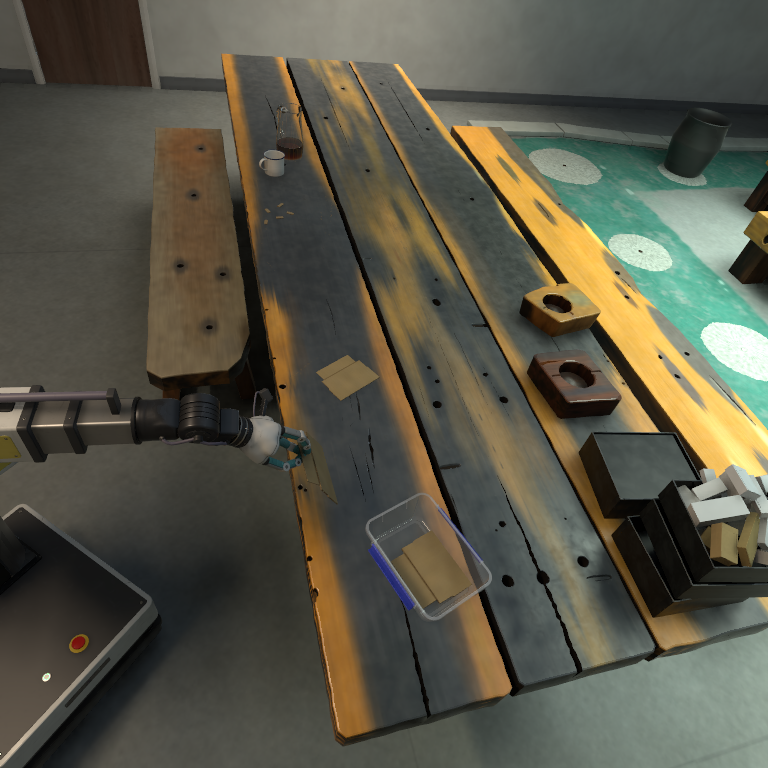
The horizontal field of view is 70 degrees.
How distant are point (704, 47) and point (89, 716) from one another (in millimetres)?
7071

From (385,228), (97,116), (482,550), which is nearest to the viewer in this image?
(482,550)

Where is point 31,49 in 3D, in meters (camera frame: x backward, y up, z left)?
(-4.156, 2.519, 2.654)

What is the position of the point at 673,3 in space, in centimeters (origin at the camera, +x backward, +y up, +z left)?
(-509.5, 351.2, -267.2)

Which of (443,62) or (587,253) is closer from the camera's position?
(587,253)

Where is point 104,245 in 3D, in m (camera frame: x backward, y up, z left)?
(-3.070, 0.770, 1.555)

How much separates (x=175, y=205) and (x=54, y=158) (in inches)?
64.43

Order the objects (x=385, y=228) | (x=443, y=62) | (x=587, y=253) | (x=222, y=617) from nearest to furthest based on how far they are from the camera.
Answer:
(x=222, y=617), (x=385, y=228), (x=587, y=253), (x=443, y=62)

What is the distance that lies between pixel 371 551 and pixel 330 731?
82.6 cm

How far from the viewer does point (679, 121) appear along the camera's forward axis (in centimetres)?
571.1

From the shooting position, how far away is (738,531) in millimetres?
1149

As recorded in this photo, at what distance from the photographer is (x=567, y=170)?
4.533 m

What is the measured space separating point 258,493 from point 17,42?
4.206 meters

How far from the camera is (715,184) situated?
4745mm

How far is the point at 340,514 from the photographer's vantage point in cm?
130.2

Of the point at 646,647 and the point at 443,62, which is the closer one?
the point at 646,647

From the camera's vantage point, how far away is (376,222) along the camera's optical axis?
2196mm

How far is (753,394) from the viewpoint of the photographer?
9.655 ft

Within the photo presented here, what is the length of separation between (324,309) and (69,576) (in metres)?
1.096

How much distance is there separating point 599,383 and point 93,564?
1586 mm

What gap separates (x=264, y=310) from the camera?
5.795ft

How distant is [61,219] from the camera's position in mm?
3180
